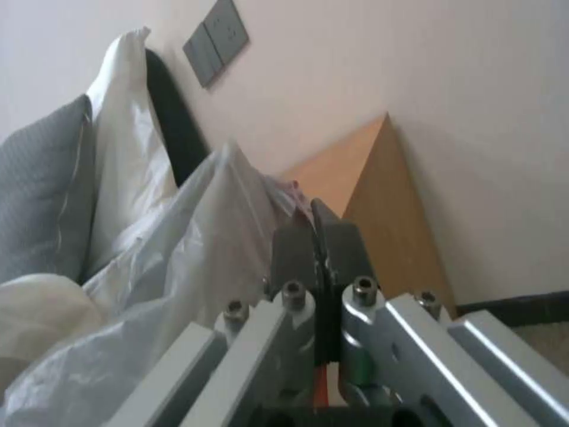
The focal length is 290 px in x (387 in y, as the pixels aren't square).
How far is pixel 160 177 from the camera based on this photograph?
0.71 m

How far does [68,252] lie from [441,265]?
0.81 metres

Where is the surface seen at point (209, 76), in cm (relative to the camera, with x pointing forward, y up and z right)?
(71.3, 25.2, -18.9)

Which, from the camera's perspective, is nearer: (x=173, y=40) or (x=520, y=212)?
(x=520, y=212)

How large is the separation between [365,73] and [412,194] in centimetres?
20.3

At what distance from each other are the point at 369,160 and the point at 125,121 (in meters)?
0.59

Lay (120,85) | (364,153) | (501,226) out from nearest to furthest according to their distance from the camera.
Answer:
(364,153)
(501,226)
(120,85)

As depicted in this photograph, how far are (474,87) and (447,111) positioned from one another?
0.161 feet

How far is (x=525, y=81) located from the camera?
463mm

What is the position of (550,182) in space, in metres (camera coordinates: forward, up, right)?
(0.503, 0.039, 0.467)

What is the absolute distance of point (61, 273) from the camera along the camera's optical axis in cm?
58.5

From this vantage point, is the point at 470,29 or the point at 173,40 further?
the point at 173,40

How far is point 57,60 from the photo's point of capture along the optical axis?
0.94m

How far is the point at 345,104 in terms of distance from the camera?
1.978ft

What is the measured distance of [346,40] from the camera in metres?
0.55

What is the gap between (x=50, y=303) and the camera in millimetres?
415

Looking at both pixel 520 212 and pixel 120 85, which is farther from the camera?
pixel 120 85

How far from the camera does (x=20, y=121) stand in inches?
47.66

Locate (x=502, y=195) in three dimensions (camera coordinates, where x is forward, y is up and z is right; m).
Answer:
(0.543, 0.024, 0.412)

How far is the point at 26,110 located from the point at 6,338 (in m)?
1.14

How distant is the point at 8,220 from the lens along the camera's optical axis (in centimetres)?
56.3

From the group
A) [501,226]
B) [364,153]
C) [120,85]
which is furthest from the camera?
[120,85]

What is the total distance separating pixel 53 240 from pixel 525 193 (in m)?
0.92
